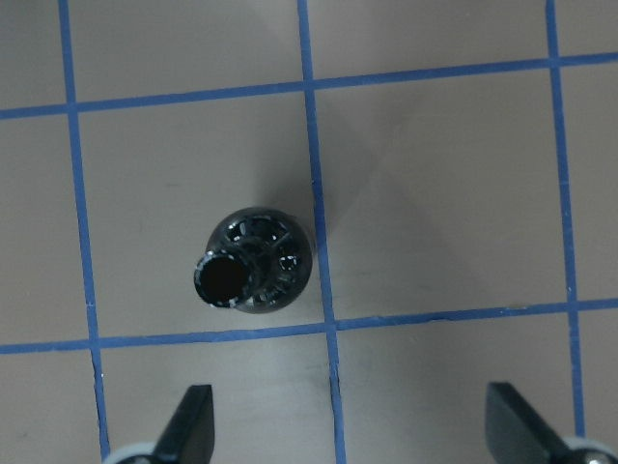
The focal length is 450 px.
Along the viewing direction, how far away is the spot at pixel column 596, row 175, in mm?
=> The spot at pixel column 596, row 175 sits about 441 mm away.
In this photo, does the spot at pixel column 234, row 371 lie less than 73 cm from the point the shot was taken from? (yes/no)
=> yes
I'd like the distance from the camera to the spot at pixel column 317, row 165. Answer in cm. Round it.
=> Looks like 45 cm.
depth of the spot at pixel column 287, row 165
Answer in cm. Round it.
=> Estimated at 45 cm.
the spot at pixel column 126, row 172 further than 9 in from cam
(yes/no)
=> yes
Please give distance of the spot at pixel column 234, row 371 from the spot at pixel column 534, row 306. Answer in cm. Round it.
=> Roughly 31 cm.
